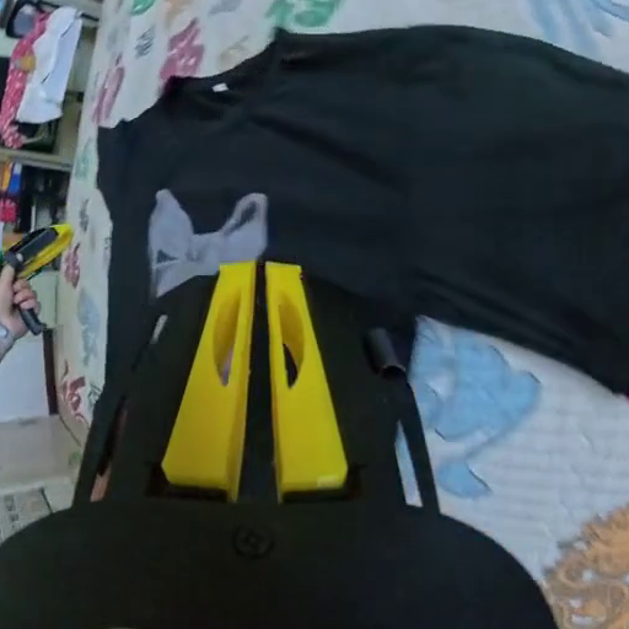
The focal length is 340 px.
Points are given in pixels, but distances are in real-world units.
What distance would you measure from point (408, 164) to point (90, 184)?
65.6 cm

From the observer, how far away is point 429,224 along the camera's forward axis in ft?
0.726

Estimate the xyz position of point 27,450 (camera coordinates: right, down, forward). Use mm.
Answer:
(-1946, 1029, 1789)

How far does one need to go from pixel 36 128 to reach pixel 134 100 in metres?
0.913

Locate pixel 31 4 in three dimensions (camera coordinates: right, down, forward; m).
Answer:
(-1.083, -1.222, 0.688)

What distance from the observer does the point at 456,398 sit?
0.735 feet

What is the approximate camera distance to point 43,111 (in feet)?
2.625

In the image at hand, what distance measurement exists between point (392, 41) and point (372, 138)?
7.3 centimetres

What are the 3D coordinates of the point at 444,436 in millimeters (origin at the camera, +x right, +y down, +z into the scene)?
(92, 86, 230)

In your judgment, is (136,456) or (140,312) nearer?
(136,456)

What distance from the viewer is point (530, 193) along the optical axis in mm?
181

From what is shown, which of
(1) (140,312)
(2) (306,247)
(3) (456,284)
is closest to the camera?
(3) (456,284)

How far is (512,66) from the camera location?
0.536 ft

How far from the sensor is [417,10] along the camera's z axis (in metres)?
0.201

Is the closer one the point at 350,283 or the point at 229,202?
the point at 350,283

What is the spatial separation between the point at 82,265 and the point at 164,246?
0.350 metres

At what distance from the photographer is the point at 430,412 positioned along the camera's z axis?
0.772ft

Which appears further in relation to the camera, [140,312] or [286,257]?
[140,312]

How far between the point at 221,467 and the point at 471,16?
30.1 centimetres

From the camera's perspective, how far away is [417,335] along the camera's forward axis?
237 millimetres

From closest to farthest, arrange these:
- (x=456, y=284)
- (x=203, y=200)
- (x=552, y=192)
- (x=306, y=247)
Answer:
(x=552, y=192), (x=456, y=284), (x=306, y=247), (x=203, y=200)

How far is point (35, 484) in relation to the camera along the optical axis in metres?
1.476

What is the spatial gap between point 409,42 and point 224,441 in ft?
0.843
